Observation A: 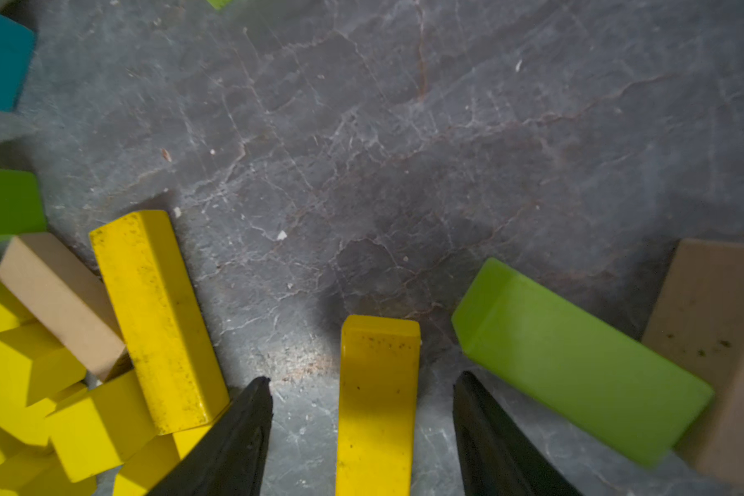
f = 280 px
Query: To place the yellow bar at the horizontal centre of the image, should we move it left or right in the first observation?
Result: right
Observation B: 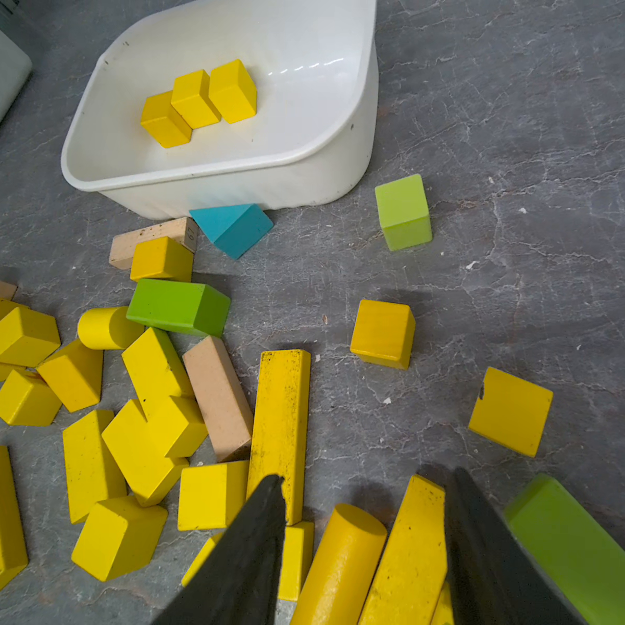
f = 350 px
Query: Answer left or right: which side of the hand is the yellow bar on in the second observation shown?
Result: right
